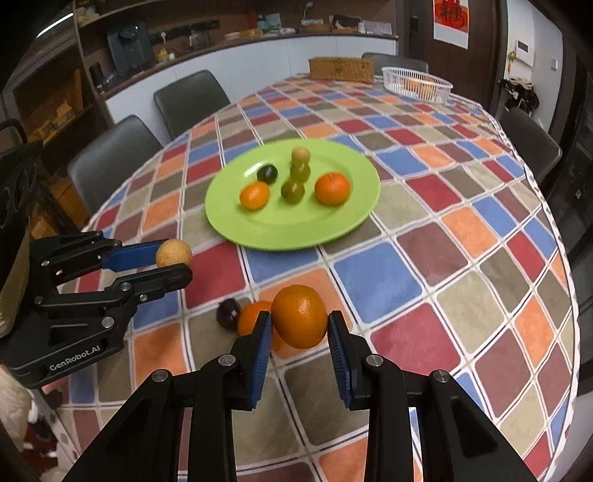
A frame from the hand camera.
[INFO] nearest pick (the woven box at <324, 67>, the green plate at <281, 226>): The green plate
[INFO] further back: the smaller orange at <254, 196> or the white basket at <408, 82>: The white basket
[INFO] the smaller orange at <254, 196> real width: 36mm
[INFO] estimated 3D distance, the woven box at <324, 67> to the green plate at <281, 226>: 825mm
